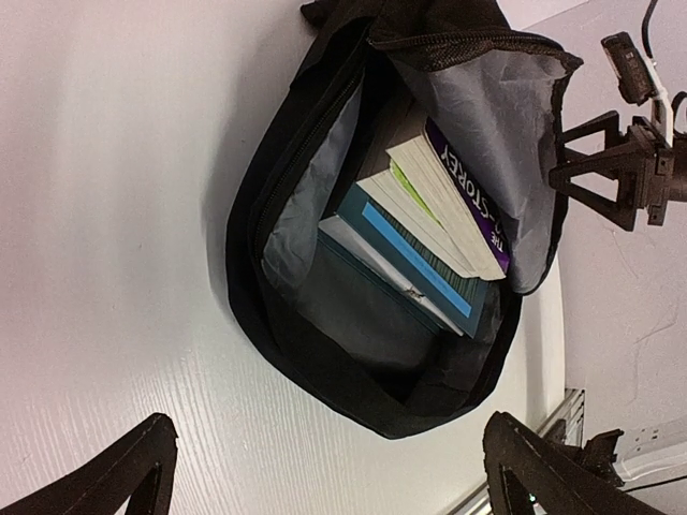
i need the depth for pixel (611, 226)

Around 20.4 in.

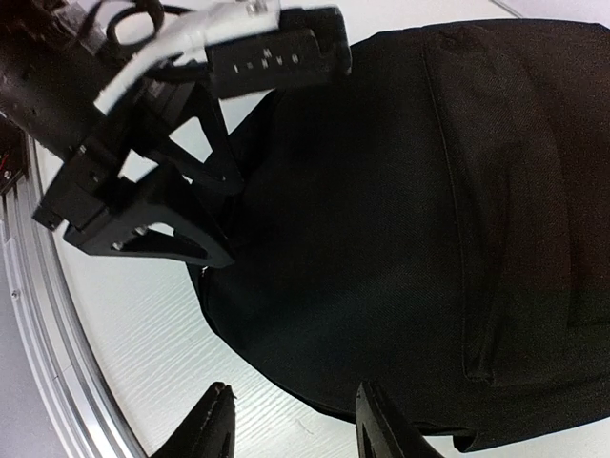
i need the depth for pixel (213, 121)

Around 6.9 in.

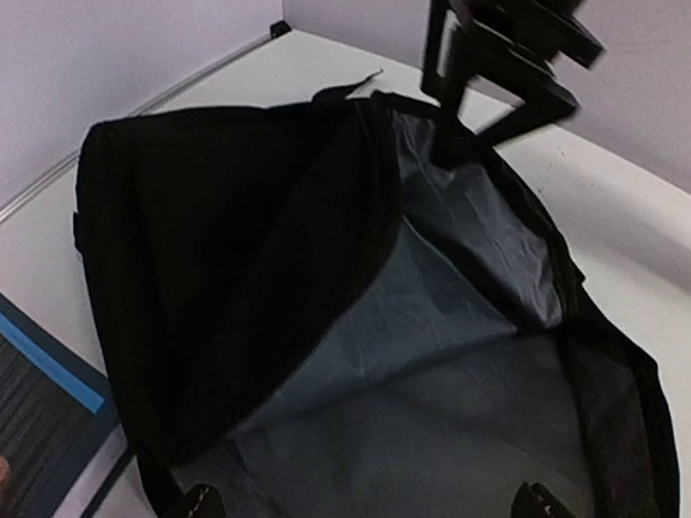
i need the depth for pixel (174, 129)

Around 11.8 in.

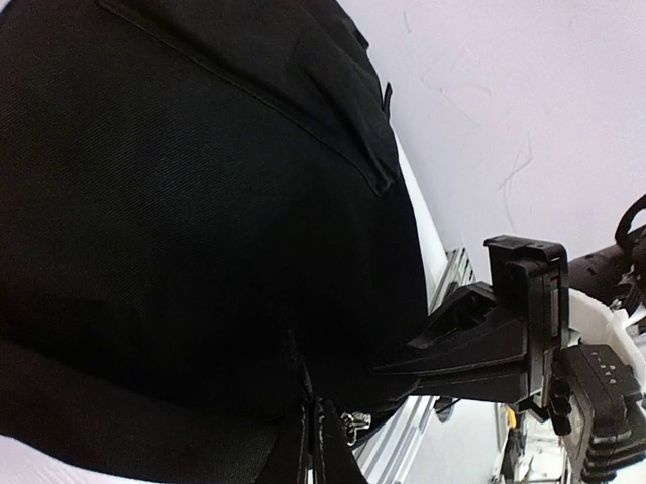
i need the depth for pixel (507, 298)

Around 6.0 in.

